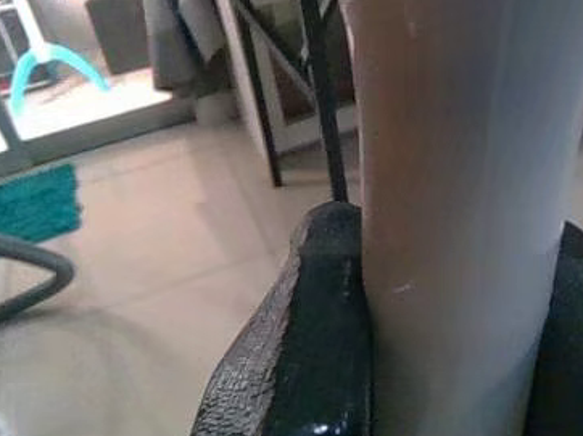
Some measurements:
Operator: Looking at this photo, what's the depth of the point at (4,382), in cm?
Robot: about 108.3cm
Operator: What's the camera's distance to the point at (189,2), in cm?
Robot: about 134.2cm
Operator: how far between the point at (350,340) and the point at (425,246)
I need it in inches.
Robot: about 0.6in
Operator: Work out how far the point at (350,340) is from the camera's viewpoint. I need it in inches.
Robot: about 2.7in
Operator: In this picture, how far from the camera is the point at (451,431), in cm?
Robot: about 7.4cm
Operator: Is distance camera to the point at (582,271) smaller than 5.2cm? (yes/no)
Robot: no
